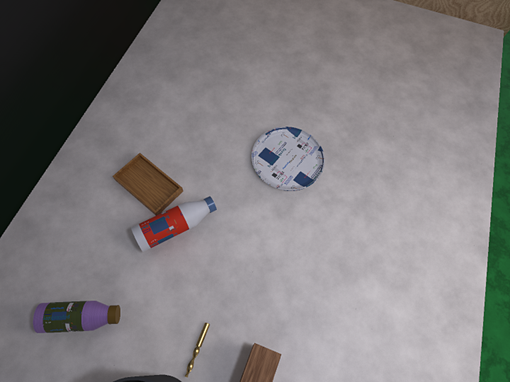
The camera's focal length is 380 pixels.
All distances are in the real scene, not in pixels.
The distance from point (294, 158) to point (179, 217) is 27.8 cm.
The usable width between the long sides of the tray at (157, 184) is 6.5 cm.
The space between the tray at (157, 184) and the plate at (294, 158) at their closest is 15.0 cm.
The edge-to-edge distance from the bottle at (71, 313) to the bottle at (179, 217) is 9.7 cm.
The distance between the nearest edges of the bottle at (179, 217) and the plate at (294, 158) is 11.1 cm.
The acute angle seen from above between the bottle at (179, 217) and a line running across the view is 30°.
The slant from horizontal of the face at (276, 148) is 0°.
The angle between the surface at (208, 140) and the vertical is 90°.
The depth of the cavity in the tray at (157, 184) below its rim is 1.3 cm.
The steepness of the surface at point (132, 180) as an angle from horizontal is 0°.
